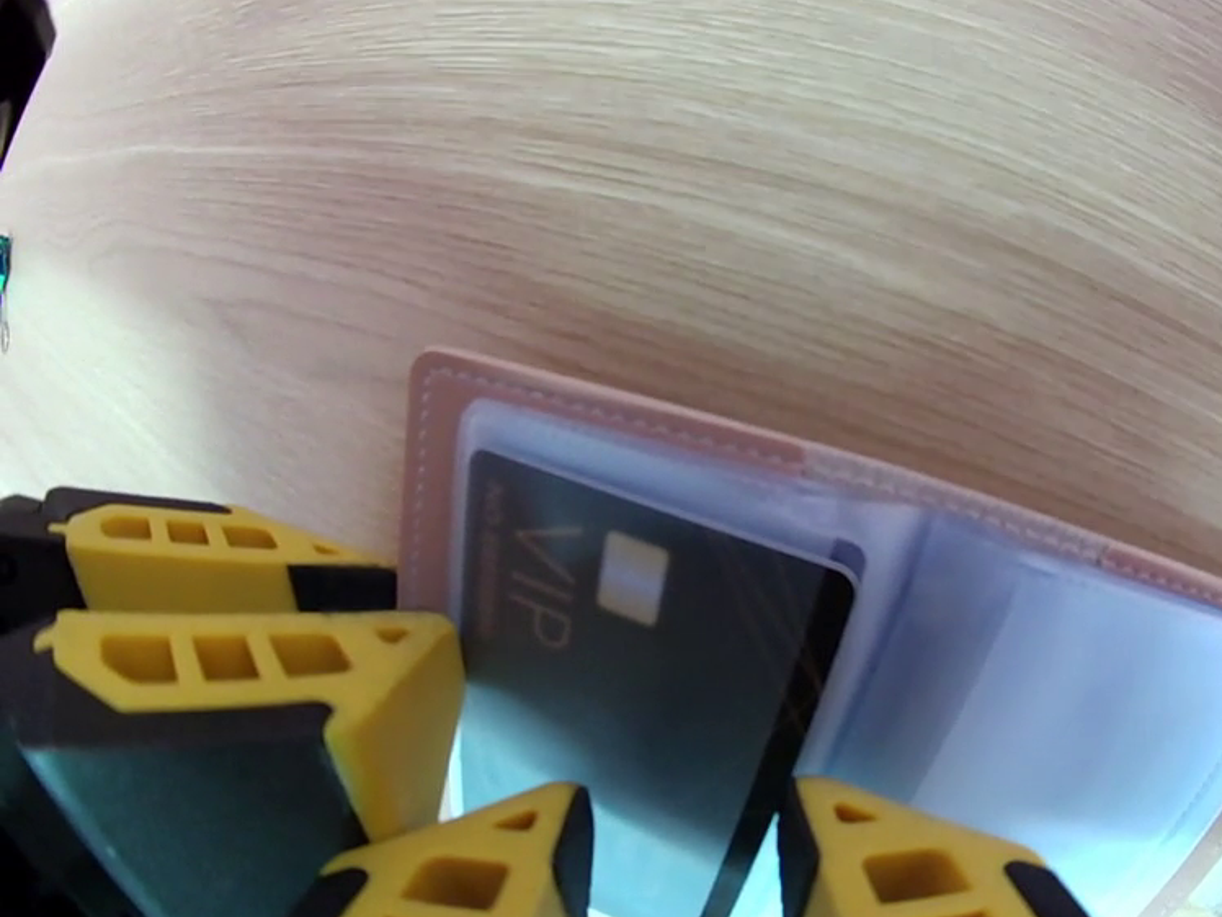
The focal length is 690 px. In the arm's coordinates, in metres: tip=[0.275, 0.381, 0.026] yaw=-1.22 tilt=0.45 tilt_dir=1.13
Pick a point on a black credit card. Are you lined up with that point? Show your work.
Black credit card: pixel (639, 659)
Where the gripper would land: (700, 791)
Error right in the image ≈ -0.009 m
Error up in the image ≈ 0.022 m
Image right, in the arm's axes = (cos(yaw), sin(yaw)) = (cos(-1.22), sin(-1.22)) = (0.344, -0.939)
Image up, in the arm's axes = (-sin(yaw), cos(yaw)) = (0.939, 0.344)
Move = error right × image right + error up × image up = -0.009 × (0.344, -0.939) + 0.022 × (0.939, 0.344) = (0.018, 0.016) m
Goal = tip + move = (0.275, 0.381) + (0.018, 0.016) = (0.293, 0.397) m
Distance to move = √(0.018² + 0.016²) = 0.024 m
Lined up (within 0.02 m)? 0.024 ≥ 0.02, so no
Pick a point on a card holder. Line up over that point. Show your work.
Card holder: pixel (686, 429)
Where the gripper would land: (700, 791)
Error right in the image ≈ -0.004 m
Error up in the image ≈ 0.054 m
Image right, in the arm's axes = (cos(yaw), sin(yaw)) = (cos(-1.22), sin(-1.22)) = (0.344, -0.939)
Image up, in the arm's axes = (-sin(yaw), cos(yaw)) = (0.939, 0.344)
Move = error right × image right + error up × image up = -0.004 × (0.344, -0.939) + 0.054 × (0.939, 0.344) = (0.049, 0.022) m
Goal = tip + move = (0.275, 0.381) + (0.049, 0.022) = (0.324, 0.403) m
Distance to move = √(0.049² + 0.022²) = 0.054 m
Lined up before moving (within 0.02 m)? 0.054 ≥ 0.02, so no
